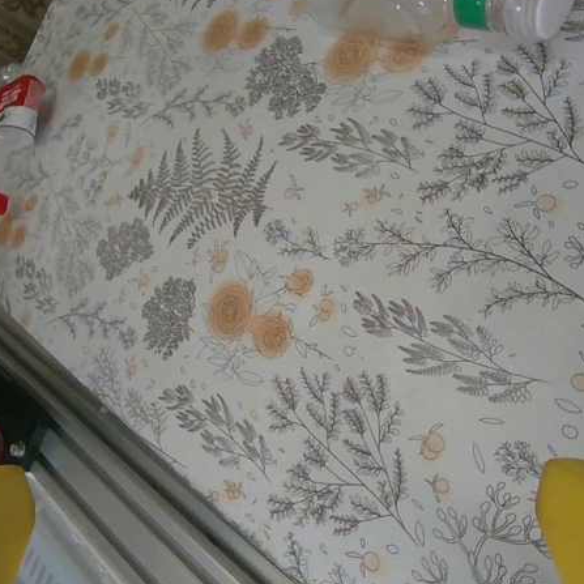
The along-axis distance from the fingertips to the bottle at (393, 9) works out to 311 mm.
To point right at the bottle at (393, 9), I need to shift 77 mm right and 100 mm up.
